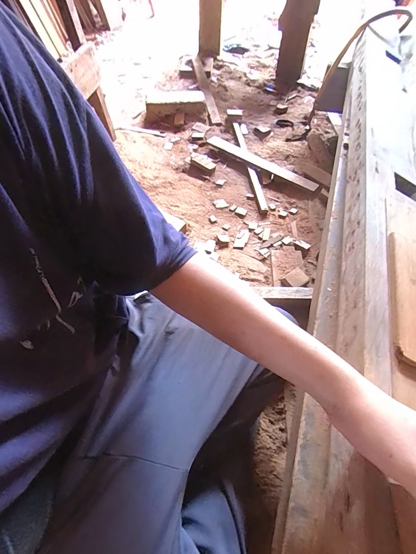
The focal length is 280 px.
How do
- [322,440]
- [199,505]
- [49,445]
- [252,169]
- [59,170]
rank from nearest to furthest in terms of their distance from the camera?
[59,170], [49,445], [322,440], [199,505], [252,169]

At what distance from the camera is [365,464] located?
0.288 meters

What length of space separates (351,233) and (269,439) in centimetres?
45.1

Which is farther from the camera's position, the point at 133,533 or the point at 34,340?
the point at 133,533

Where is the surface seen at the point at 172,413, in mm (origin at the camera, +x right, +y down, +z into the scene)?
(-50, 194, 396)

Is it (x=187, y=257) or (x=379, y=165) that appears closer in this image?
(x=187, y=257)

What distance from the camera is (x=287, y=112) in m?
1.366

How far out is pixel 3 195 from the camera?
0.663 feet

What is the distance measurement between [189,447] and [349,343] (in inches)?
10.35

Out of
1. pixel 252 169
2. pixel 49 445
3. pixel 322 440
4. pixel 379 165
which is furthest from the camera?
pixel 252 169

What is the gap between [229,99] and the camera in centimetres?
155.3

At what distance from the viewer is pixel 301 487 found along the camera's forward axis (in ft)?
1.026

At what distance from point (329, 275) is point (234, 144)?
0.917m

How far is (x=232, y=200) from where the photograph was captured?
39.81 inches

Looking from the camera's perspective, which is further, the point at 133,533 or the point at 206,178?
the point at 206,178

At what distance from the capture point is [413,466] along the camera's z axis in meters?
0.208

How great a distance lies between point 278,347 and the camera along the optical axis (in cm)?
29.3

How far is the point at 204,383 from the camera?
41.6 centimetres

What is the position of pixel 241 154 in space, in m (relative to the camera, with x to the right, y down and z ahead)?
(0.137, -0.498, 1.132)

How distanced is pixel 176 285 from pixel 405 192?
49.0 cm

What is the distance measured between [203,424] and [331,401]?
0.690 feet

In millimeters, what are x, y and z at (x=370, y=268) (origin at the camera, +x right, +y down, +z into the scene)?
(235, -12, 401)

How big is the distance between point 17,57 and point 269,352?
32.4cm
